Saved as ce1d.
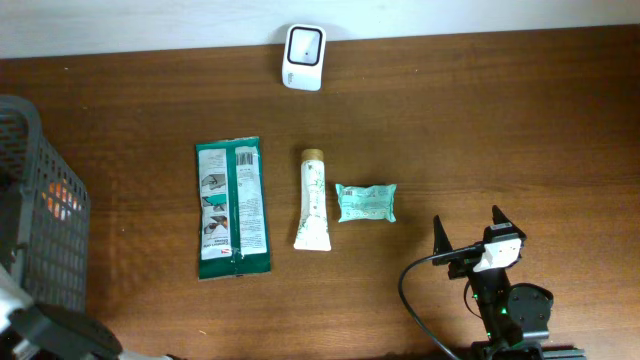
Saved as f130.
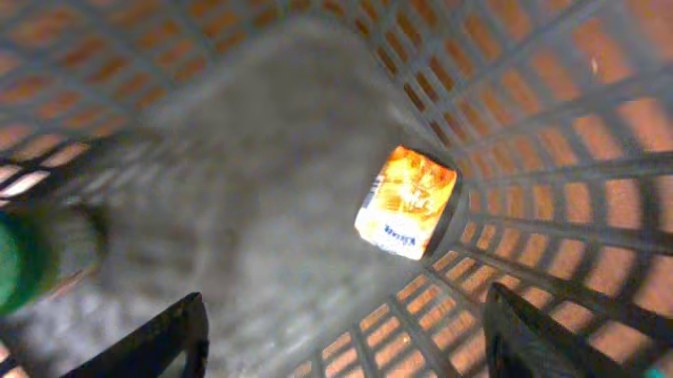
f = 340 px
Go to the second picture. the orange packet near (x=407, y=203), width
Roughly 2.2 inches.
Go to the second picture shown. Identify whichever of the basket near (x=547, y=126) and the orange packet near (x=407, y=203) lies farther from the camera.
The orange packet.
